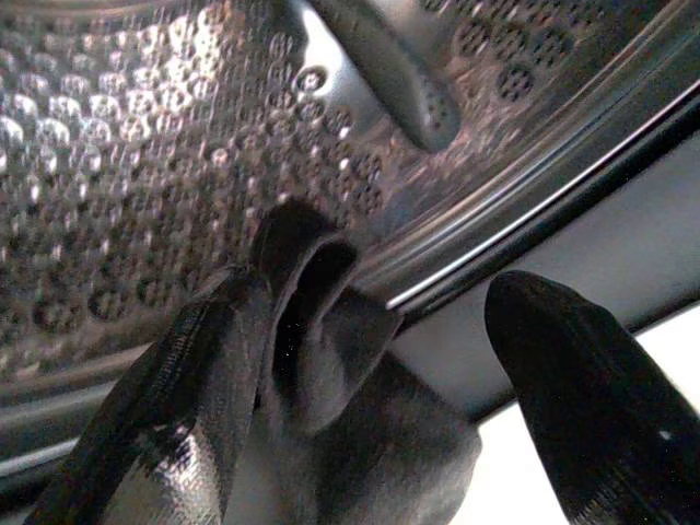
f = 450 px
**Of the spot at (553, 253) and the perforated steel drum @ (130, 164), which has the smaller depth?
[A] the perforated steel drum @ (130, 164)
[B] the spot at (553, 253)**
[B]

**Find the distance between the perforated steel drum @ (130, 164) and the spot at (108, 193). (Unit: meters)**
0.026 meters

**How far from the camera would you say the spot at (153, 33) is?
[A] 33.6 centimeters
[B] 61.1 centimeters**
[A]

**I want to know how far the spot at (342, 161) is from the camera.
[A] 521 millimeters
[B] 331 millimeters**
[B]

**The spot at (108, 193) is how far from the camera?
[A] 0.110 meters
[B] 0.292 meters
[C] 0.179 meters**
[B]

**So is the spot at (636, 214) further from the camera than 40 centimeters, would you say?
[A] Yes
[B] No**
[B]

